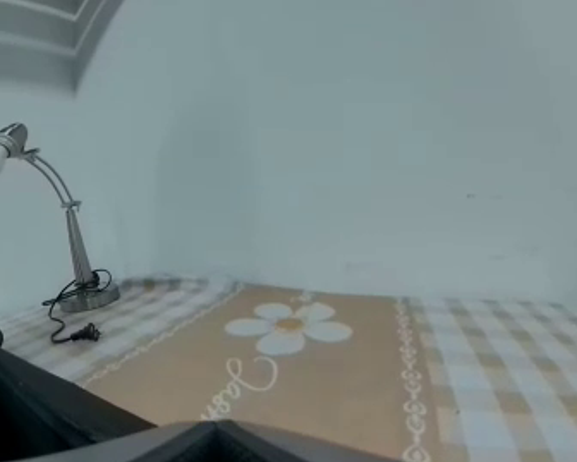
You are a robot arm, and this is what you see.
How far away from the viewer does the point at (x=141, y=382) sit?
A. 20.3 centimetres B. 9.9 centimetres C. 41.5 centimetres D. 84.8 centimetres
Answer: A
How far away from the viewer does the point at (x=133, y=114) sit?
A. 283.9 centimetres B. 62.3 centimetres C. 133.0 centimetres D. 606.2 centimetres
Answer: B
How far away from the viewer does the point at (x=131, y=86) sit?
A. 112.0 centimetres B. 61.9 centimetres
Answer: B
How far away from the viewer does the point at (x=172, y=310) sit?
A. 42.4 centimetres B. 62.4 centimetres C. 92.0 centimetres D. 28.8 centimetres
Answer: A
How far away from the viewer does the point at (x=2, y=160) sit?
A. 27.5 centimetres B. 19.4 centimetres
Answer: A
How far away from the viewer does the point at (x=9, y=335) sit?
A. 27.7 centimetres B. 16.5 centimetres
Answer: A
